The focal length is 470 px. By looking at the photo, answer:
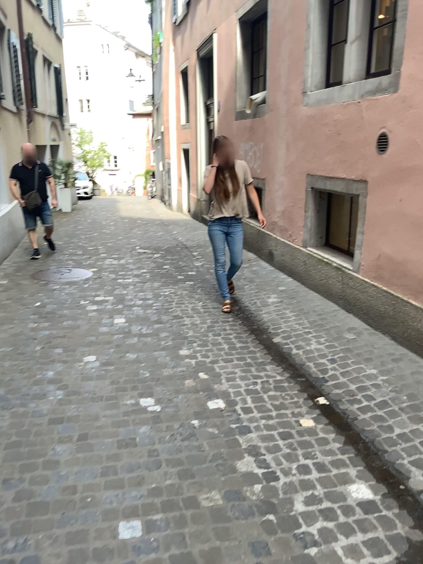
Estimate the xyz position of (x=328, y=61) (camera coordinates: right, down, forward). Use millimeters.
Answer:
(1122, -2040, 4473)

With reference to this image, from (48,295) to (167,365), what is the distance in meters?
2.05

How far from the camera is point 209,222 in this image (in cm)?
452

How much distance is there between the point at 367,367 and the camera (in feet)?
10.8

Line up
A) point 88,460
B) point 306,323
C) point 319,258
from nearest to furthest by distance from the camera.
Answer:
point 88,460, point 306,323, point 319,258

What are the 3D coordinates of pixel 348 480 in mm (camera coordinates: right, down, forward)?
(655, 974, 2236)

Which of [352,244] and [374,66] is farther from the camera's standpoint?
[352,244]

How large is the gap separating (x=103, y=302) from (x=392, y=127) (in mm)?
3052

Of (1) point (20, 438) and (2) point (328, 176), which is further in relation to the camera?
(2) point (328, 176)

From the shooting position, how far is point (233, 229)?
4.45 metres

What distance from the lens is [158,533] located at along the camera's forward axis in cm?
186

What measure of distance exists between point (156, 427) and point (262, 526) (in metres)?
0.87

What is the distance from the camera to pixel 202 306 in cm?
475

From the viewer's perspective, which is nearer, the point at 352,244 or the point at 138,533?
the point at 138,533

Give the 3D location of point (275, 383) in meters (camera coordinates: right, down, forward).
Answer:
(0.44, 0.73, 3.18)

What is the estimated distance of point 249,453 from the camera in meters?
2.41

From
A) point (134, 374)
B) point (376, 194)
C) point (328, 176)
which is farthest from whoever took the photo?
point (328, 176)

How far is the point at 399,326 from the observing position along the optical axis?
138 inches

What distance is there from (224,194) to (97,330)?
1682 mm

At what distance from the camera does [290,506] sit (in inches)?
81.0

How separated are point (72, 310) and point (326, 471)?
115 inches

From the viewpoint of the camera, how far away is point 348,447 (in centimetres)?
249

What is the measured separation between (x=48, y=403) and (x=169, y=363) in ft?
3.05
